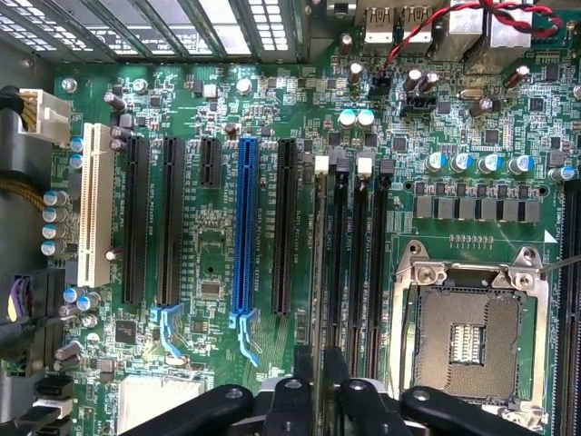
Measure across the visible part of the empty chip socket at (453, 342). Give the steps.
Actual size ≈ 4.8 cm
Edges: (417, 340), (515, 347)
Apparent size = √((515 - 417)² + (347 - 340)²) = 98 px
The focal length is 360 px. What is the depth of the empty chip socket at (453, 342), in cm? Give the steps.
Depth = focal length × actual size / apparent size = 360 × 4.8 / 98 = 17.6 cm
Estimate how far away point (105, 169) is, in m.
0.19
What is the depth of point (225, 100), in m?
0.19
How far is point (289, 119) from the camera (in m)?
0.19
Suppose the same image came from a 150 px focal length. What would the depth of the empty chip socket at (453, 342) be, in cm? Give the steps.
Depth = focal length × actual size / apparent size = 150 × 4.8 / 98 = 7.3 cm
